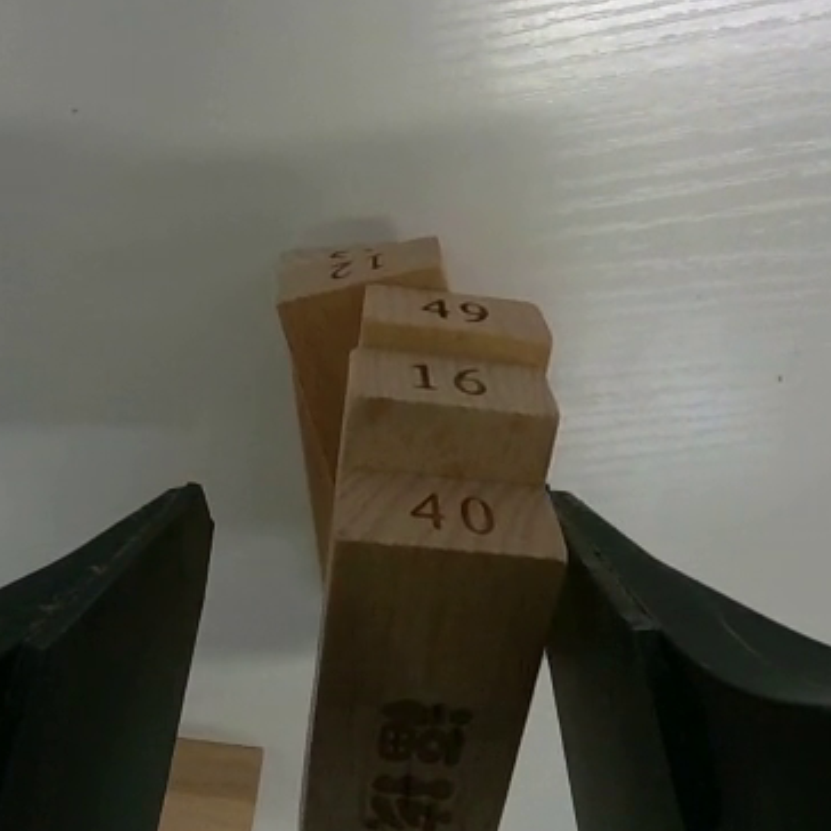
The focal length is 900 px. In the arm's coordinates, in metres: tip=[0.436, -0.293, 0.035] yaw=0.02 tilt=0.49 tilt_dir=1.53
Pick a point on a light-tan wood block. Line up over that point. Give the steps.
Light-tan wood block: pixel (446, 578)
Spot straight below the gripper: (365, 507)
Offset right in the image ≈ 0.009 m
Offset up in the image ≈ 0.016 m (as if seen from straight overhead; perspective puts the point's pixel below the landing spot)
Image right, in the arm's axes = (cos(yaw), sin(yaw)) = (cos(0.02), sin(0.02)) = (1.000, 0.020)
Image up, in the arm's axes = (-sin(yaw), cos(yaw)) = (-0.020, 1.000)
Move = offset right * image right + offset up * image up = 0.009 * (1.000, 0.020) + 0.016 * (-0.020, 1.000) = (0.009, 0.016) m
Target = tip + move = (0.436, -0.293) + (0.009, 0.016) = (0.445, -0.277) m
Distance to move = sqrt(0.009^2 + 0.016^2) = 0.018 m
Lined up before the move (within 0.02 m)? 0.018 < 0.02, so yes
